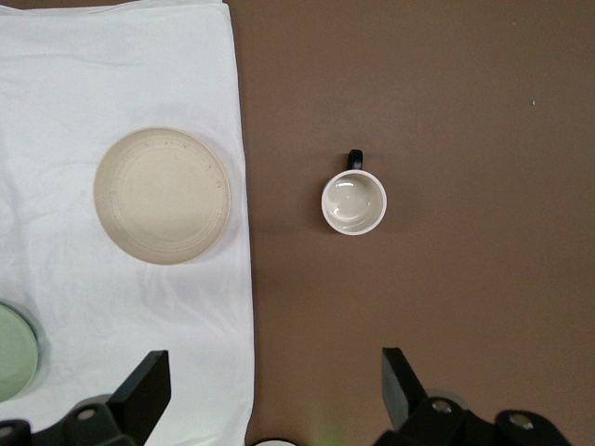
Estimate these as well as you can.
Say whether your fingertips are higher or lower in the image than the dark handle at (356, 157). lower
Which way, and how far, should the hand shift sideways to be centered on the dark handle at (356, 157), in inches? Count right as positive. 4
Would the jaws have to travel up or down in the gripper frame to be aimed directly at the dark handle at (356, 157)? up
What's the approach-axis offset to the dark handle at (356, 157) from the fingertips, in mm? 408
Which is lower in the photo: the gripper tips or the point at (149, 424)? the point at (149, 424)
